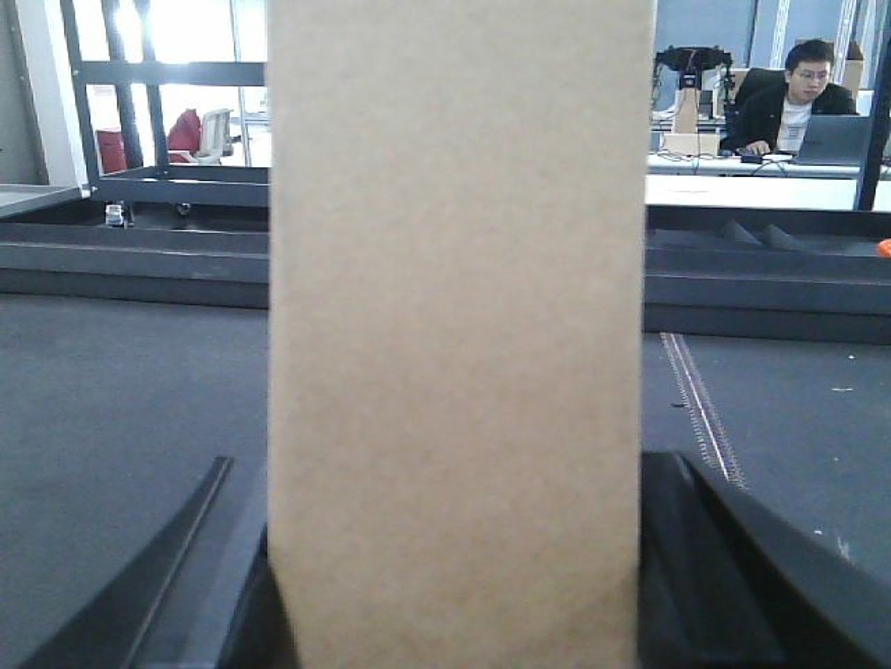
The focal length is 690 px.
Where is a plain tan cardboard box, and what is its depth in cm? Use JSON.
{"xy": [460, 279], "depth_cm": 8.7}
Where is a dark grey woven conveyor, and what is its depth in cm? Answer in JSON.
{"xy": [127, 392], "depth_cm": 77.2}
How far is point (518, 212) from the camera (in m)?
0.086
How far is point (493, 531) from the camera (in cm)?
8.7
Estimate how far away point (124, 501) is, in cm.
57.7
